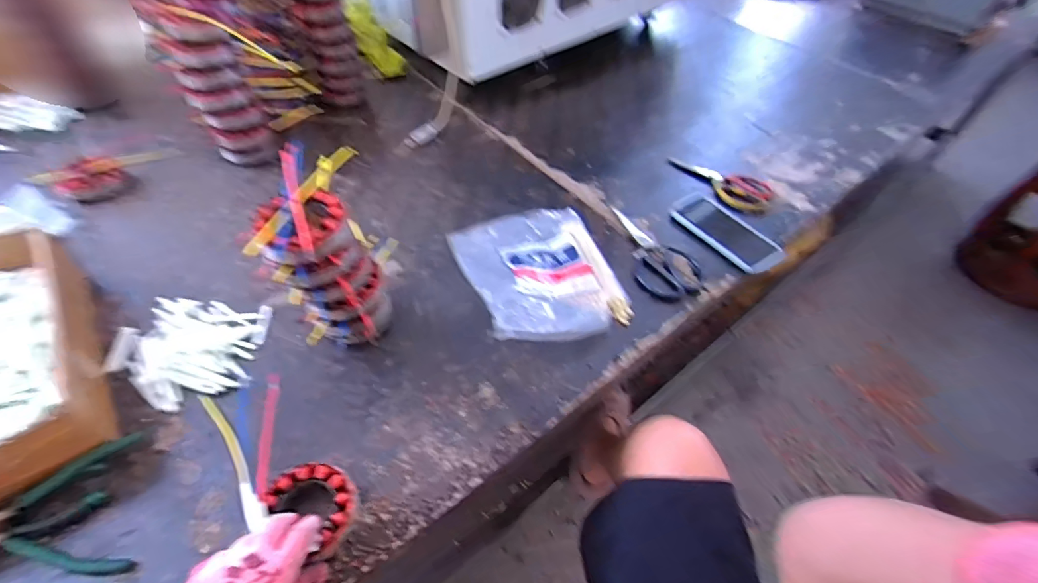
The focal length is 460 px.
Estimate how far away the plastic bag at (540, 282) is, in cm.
63.5
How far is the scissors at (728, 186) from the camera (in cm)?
81.3
